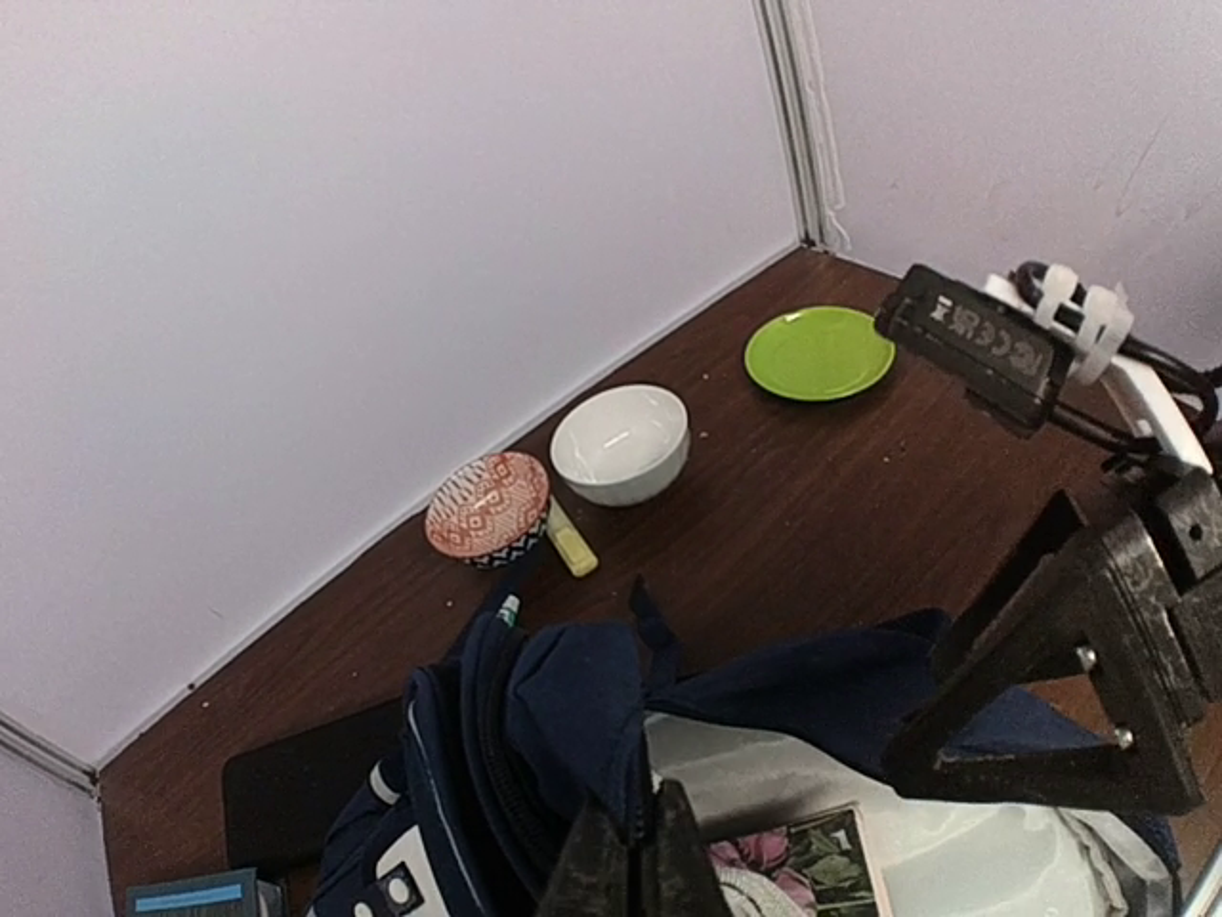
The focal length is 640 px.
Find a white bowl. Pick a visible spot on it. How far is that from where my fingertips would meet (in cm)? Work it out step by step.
Where the fingertips would meet: at (634, 811), depth ≈ 9.3 cm
White bowl: at (621, 444), depth ≈ 56.2 cm
Forward = object depth - fingertip depth = 56.2 - 9.3 = 46.9 cm
Right of the fingertips ≈ -0.6 cm
Down from the fingertips ≈ -8.3 cm
Straight-line distance = √(forward² + right² + down²) = √(46.9² + (-0.6)² + (-8.3)²) = 47.6 cm
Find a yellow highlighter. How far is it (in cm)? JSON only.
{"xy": [575, 553], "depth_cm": 53.2}
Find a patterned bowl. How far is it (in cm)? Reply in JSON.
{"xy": [485, 516], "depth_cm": 59.2}
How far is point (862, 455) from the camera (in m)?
0.531
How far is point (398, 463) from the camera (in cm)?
64.1
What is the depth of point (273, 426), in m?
0.543
